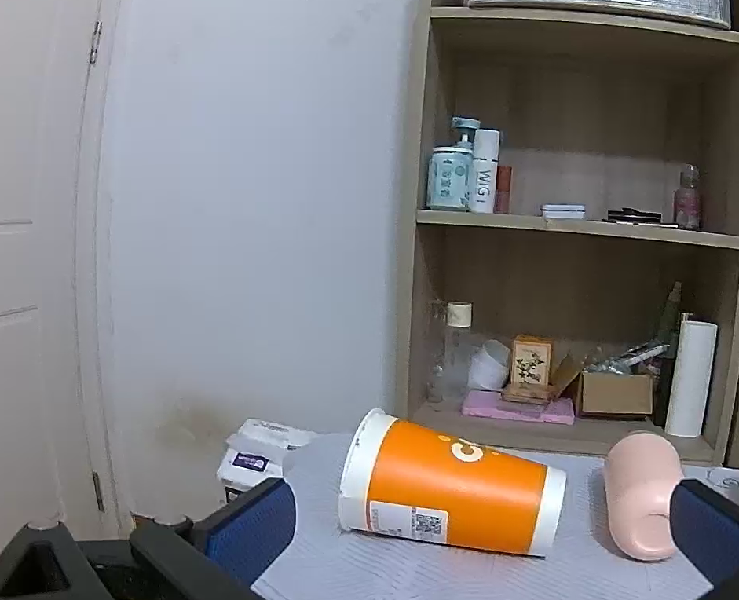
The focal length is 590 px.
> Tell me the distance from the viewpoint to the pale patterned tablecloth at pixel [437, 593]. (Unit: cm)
That's 30.8 centimeters.
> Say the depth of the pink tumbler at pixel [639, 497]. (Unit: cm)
I'd estimate 32.6 centimeters.
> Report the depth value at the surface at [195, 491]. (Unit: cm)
Its depth is about 140.1 centimeters.
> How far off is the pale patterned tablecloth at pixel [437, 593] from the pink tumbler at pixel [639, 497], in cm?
Best guess: 14.1 centimeters.
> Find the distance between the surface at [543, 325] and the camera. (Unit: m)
The surface at [543, 325] sits about 1.033 meters away.
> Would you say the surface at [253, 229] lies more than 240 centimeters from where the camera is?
nope
